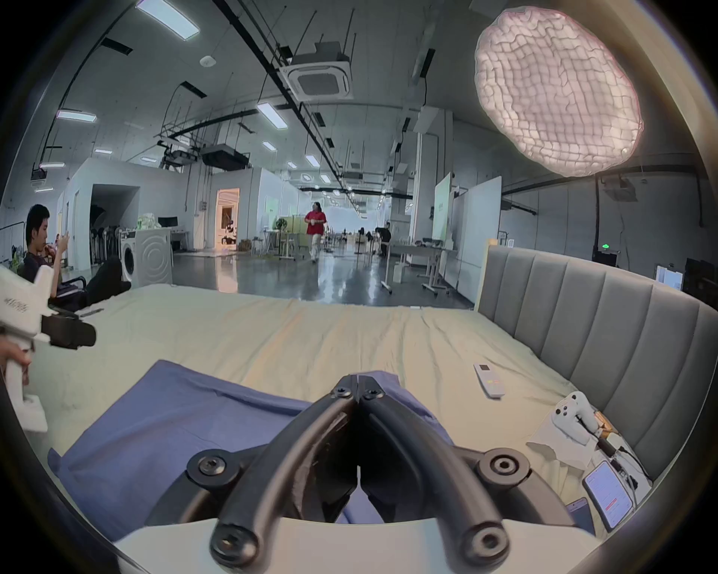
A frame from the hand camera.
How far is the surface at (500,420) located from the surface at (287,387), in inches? ~18.0 in
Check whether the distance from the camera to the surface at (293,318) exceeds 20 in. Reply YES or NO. YES
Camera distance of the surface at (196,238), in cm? ~569.6 cm
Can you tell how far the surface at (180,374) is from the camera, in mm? ~346 mm
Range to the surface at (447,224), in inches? ~136.8 in
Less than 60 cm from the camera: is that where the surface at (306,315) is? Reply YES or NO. NO
